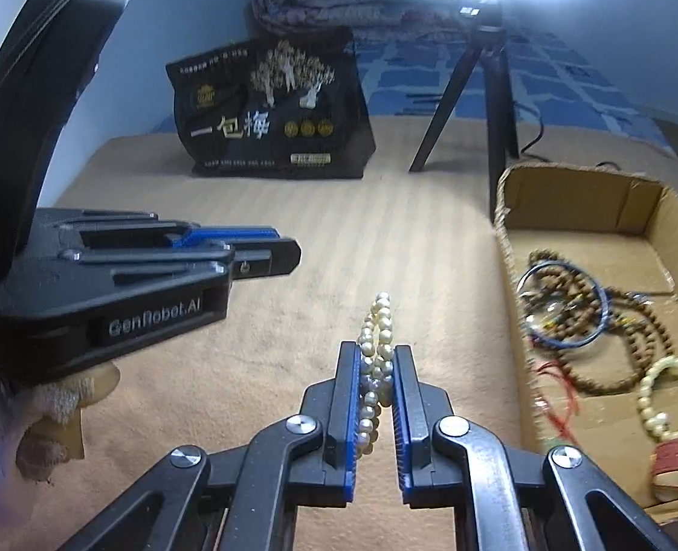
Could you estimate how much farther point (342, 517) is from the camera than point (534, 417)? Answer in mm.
34 mm.
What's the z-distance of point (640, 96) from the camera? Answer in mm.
1119 mm.
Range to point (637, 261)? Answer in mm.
243 mm.
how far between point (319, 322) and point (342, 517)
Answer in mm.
138 mm.
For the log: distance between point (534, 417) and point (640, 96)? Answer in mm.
1820 mm.
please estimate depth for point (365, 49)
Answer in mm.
855 mm.
